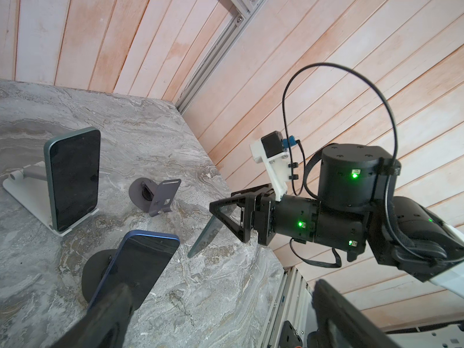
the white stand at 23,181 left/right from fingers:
300 millimeters to the left
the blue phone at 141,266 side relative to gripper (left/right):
left
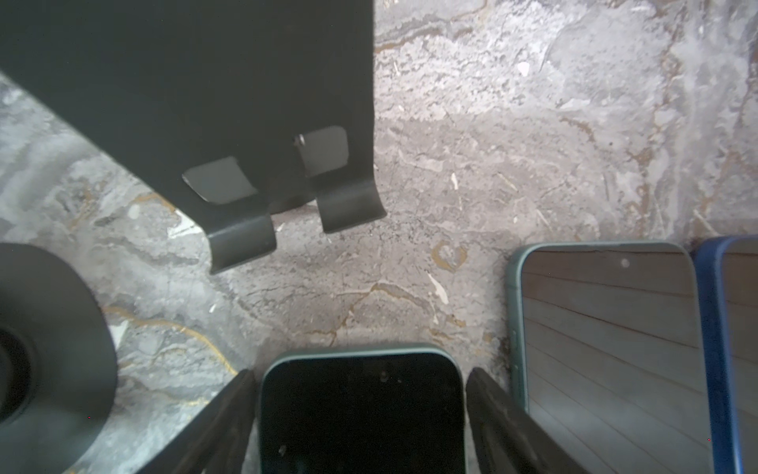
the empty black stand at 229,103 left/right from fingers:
26 millimeters to the left
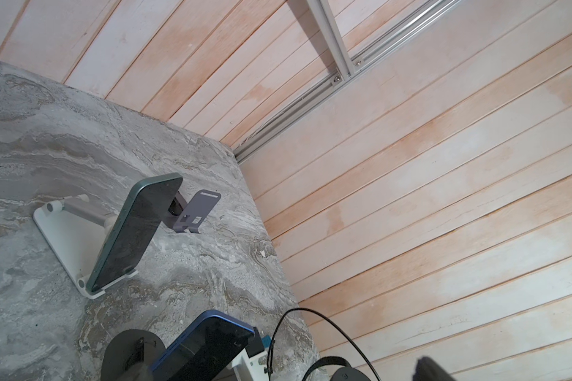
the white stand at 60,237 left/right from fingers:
249 millimeters to the left
